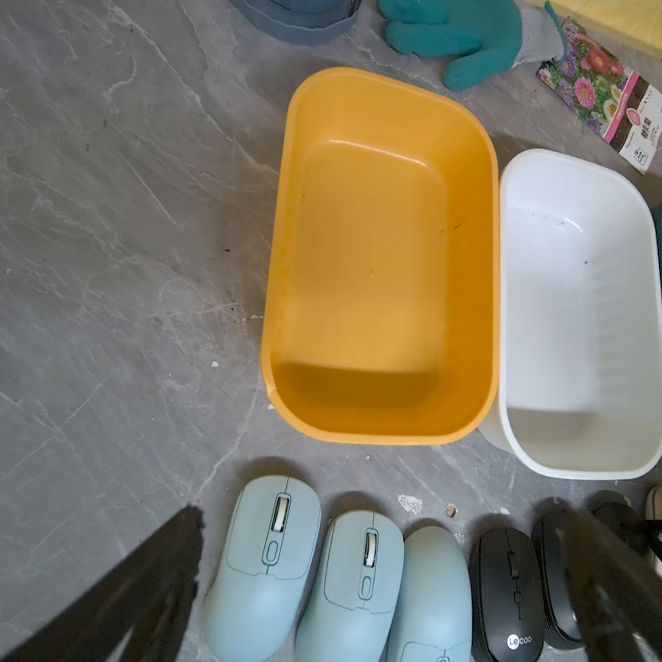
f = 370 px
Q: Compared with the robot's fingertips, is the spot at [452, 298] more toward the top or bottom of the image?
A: top
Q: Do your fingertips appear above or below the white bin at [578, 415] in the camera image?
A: below
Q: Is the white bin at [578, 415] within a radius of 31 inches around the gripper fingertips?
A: yes
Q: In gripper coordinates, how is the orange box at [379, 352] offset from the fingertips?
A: 0.1 inches right, 2.8 inches down, 7.8 inches forward
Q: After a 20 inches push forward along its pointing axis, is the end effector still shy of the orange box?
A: no
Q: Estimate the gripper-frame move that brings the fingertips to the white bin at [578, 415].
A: 7.5 inches right, 5.7 inches down, 8.4 inches forward
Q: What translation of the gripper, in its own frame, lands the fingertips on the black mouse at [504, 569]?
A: 3.8 inches right, 7.8 inches down, 4.3 inches forward
